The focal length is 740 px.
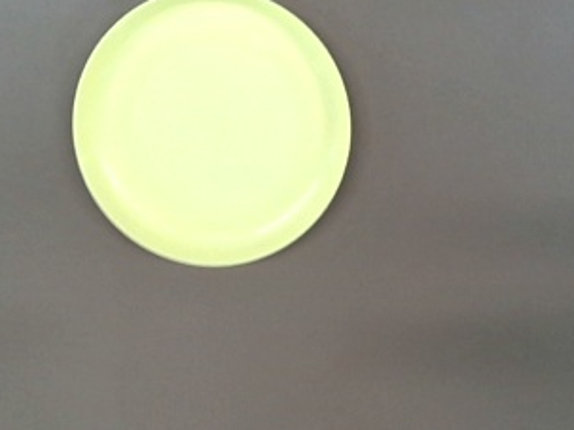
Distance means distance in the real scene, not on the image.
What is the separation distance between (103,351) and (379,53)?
0.288 meters

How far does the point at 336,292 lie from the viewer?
0.523 metres

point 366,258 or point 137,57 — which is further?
point 366,258

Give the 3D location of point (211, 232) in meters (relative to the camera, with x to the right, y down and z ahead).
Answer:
(-0.053, 0.012, 0.509)

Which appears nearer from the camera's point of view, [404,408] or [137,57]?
[137,57]

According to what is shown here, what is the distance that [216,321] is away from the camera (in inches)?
20.78

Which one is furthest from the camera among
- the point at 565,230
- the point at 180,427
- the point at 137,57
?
the point at 180,427

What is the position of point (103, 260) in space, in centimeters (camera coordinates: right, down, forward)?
(-13.1, 3.3, 51.8)

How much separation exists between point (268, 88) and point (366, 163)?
8.4 cm

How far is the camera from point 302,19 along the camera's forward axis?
1.584ft

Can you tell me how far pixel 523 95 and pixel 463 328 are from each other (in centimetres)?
16.8

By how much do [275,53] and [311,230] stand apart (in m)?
0.122

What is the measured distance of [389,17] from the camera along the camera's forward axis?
0.483 metres

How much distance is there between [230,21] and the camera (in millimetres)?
475

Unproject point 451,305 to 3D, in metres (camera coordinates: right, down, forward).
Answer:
(0.118, 0.065, 0.525)

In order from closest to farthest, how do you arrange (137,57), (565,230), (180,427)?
(137,57) → (565,230) → (180,427)

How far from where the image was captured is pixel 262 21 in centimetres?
47.4

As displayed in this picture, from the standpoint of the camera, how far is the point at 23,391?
539mm

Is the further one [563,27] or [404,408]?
[404,408]

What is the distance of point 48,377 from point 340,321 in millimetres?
221

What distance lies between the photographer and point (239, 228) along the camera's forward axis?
1.667 ft

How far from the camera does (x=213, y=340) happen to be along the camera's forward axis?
531 millimetres

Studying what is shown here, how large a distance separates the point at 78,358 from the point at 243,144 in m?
0.201
